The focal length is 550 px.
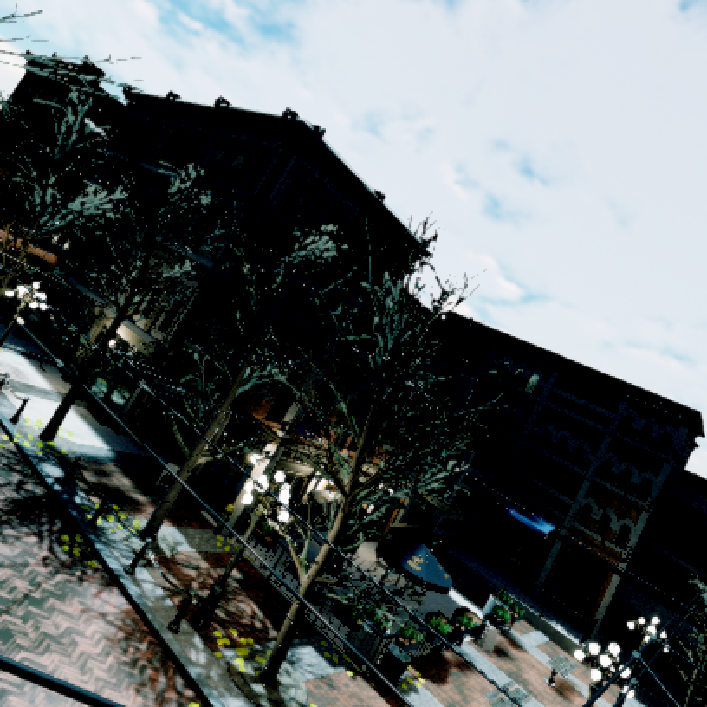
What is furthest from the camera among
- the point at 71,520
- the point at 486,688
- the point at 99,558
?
the point at 486,688

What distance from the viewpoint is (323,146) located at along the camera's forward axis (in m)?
22.9

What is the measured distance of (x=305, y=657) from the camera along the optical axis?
1404 cm

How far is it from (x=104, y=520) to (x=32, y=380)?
35.1ft

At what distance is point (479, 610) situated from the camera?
943 inches

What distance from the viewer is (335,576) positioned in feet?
55.8

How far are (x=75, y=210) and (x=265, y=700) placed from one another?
20221 millimetres

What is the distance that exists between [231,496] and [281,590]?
3753 mm

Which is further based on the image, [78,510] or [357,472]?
[78,510]

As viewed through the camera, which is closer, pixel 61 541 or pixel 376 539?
pixel 61 541

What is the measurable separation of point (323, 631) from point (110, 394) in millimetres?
13486

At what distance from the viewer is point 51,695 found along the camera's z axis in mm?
9725

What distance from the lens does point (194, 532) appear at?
1759cm

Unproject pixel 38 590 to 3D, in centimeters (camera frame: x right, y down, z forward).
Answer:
(-609, 458, 1199)

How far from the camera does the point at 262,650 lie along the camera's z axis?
1344 centimetres

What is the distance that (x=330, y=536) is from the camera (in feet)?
39.3

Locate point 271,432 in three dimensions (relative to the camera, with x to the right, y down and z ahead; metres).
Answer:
(-2.31, 2.24, 16.86)

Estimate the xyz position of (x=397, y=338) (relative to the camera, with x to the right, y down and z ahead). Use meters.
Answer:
(1.03, -0.36, 12.08)

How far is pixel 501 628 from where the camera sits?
2292 centimetres

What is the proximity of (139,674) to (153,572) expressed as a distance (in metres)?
3.48

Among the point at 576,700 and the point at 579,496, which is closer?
the point at 576,700

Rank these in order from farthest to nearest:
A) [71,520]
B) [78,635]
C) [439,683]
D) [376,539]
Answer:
[376,539], [439,683], [71,520], [78,635]

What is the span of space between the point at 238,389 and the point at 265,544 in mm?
4811
